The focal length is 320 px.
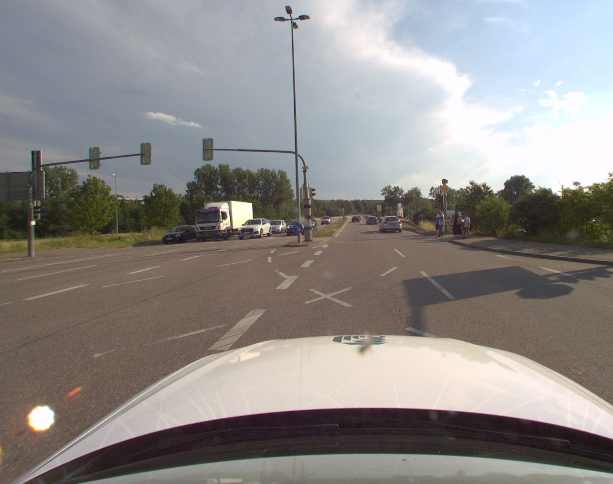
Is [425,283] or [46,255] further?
[46,255]

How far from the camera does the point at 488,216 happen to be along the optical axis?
19.2 m

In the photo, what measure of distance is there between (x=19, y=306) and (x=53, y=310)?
127cm

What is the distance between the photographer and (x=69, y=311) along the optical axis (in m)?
6.14

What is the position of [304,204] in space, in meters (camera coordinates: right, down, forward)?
(0.04, -2.07, 17.82)

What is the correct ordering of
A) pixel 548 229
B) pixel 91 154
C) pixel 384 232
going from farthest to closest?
pixel 384 232, pixel 91 154, pixel 548 229

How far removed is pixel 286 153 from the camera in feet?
62.5

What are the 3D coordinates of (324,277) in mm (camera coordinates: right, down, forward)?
(520, 879, 8128)

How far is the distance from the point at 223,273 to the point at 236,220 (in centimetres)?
2249

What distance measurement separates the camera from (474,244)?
13.7 meters

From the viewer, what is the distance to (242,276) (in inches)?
338

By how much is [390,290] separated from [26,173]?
81.4 ft

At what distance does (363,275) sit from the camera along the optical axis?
811cm

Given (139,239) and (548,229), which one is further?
(139,239)

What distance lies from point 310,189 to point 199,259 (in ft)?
25.6

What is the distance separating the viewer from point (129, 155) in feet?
67.6

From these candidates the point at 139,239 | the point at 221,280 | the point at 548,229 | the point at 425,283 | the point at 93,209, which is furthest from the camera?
the point at 93,209

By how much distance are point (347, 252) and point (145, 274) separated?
7.04m

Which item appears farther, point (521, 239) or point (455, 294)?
point (521, 239)

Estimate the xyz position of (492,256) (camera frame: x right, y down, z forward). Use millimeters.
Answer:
(6676, 527, 10666)

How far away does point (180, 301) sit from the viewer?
6.35 m

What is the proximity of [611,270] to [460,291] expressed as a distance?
5048 millimetres

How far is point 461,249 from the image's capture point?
1309cm
